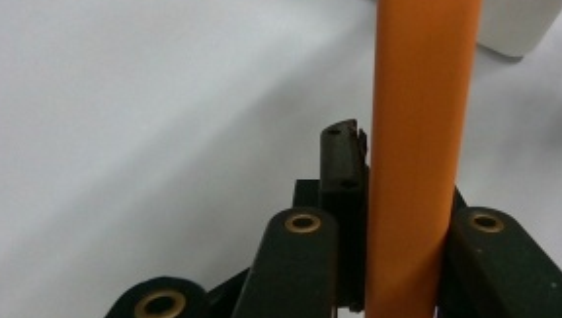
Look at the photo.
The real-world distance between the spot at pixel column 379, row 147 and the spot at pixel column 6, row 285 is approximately nineteen centimetres.
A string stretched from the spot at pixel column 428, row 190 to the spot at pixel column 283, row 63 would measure twenty-two centimetres.
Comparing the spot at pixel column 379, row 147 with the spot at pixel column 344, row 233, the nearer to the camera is the spot at pixel column 379, row 147.
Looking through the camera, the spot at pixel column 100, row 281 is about nineteen centimetres away.
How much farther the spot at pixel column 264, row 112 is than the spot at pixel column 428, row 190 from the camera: eighteen centimetres.
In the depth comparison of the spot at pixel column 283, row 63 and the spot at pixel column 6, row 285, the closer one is the spot at pixel column 6, row 285.
